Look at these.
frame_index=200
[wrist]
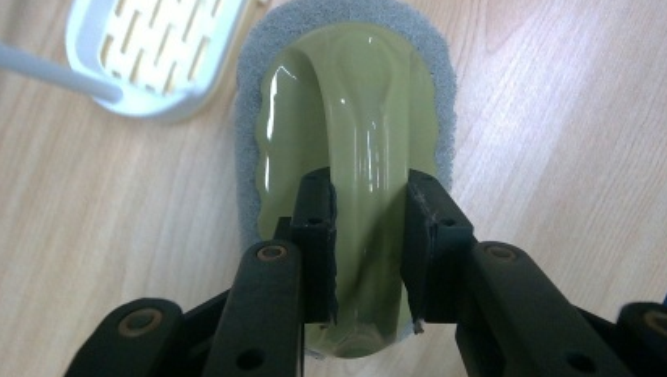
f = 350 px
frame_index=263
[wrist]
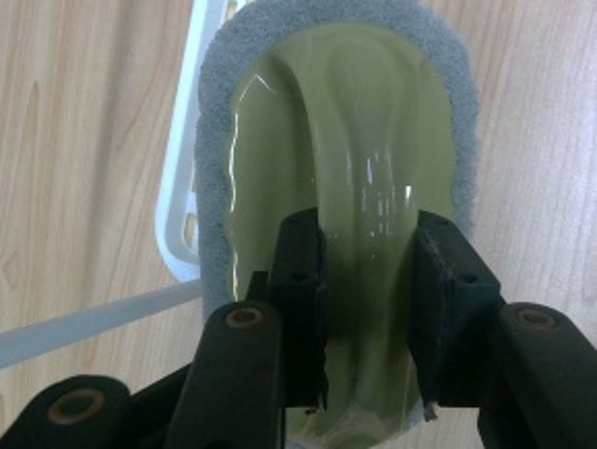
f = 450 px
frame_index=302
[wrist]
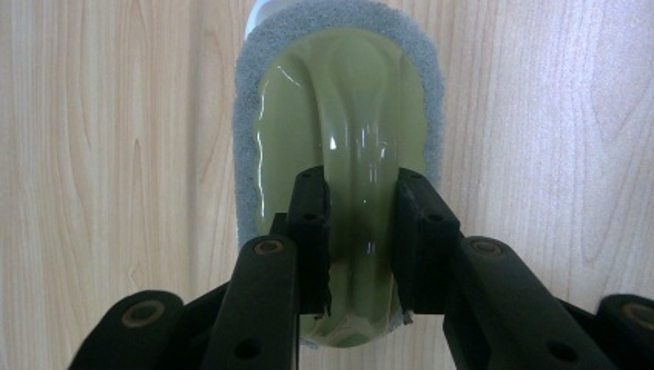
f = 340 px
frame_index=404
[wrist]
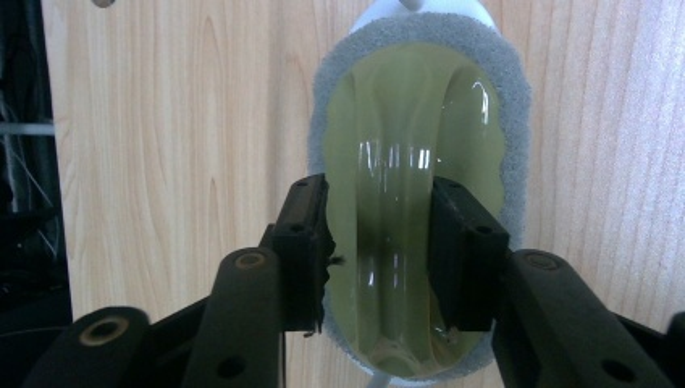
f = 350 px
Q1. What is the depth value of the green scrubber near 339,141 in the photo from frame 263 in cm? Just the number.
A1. 9.4

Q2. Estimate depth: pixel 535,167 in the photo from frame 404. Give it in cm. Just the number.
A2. 14.2

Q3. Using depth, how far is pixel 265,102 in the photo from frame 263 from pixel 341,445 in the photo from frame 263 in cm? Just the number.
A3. 8.3

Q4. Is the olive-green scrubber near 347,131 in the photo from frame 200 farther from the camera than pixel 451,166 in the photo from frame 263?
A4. no

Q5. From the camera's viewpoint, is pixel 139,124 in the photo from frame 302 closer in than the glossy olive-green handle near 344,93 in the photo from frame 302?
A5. no

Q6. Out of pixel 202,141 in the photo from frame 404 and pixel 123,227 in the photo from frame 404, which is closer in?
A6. pixel 202,141 in the photo from frame 404

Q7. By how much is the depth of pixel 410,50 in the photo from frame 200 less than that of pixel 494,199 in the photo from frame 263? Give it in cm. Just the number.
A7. 7.2

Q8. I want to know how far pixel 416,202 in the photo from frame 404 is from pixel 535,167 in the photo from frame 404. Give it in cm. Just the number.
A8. 7.9

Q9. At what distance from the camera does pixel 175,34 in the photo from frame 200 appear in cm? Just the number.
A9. 16.3

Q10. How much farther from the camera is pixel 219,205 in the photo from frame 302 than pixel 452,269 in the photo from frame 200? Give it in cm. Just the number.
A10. 14.3

